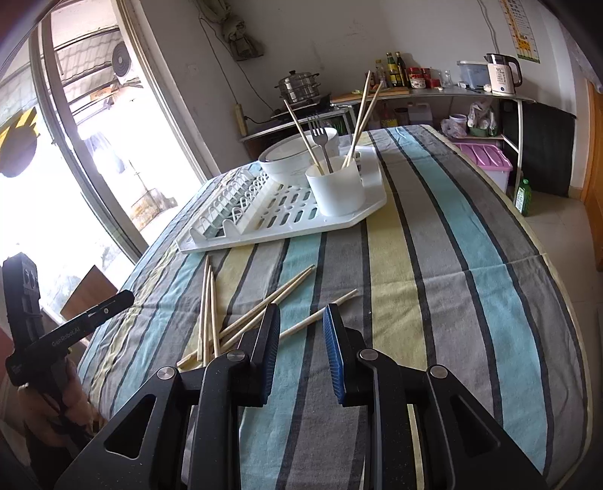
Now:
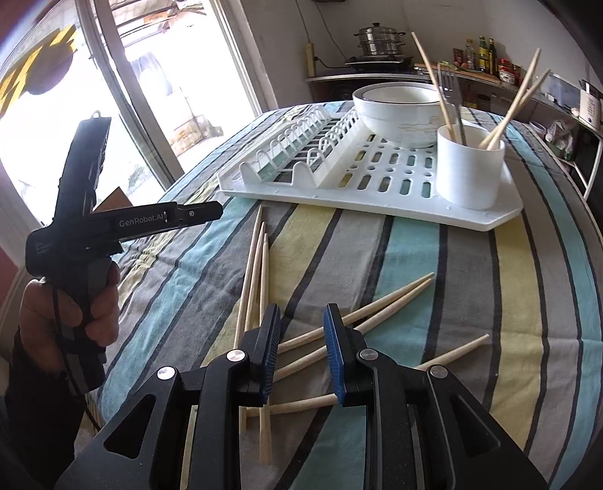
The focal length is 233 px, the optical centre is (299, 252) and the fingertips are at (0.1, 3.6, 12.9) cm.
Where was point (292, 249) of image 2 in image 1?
[228, 277]
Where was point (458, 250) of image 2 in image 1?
[333, 245]
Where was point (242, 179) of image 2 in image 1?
[193, 241]
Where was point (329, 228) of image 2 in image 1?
[250, 257]
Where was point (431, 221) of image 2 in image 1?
[311, 233]
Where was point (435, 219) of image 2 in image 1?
[314, 231]
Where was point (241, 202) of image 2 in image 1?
[195, 256]
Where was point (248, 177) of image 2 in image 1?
[196, 238]
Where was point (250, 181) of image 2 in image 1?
[198, 240]
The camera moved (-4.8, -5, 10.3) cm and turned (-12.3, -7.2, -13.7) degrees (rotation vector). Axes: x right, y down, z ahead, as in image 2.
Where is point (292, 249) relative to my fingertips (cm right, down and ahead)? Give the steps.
In image 1: (228, 277)
Lens distortion: small
With the camera's turn undone = (228, 277) rotated by (12.3, 7.2, 13.7) degrees = (261, 213)
Disparity in y = 213 - 249 = -36 px
Pixels from centre = 213 - 252 = -39 px
Depth = (focal length * move down - pixels from centre * move ahead) / disparity = (233 * (-5) - (-39) * 10.3) / (-36) = (-1165 - (-401.7)) / (-36) = -763.3 / (-36) = 21.2 cm
Right of the camera = (x - centre x) * depth / focal length = (292 - 299) * 21.2 / 233 = -0.6 cm
Down from the camera = (y - centre y) * depth / focal length = (249 - 252) * 21.2 / 233 = -0.3 cm
From the fingertips = (right, down, depth) - fingertips = (-0.6, -0.3, 21.2) - (0.1, 3.6, 12.9) = (-0.7, -3.9, 8.3) cm
Between the fingers? no
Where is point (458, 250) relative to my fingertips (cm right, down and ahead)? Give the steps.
In image 1: (333, 245)
Lens distortion: too large to triangulate
Estimated depth ≈ 16.0 cm
Right of the camera ≈ 13.1 cm
Down from the camera ≈ -0.2 cm
From the fingertips = (right, down, depth) - fingertips = (13.1, -0.2, 16.0) - (0.1, 3.6, 12.9) = (13.0, -3.8, 3.1) cm
Between the fingers? no
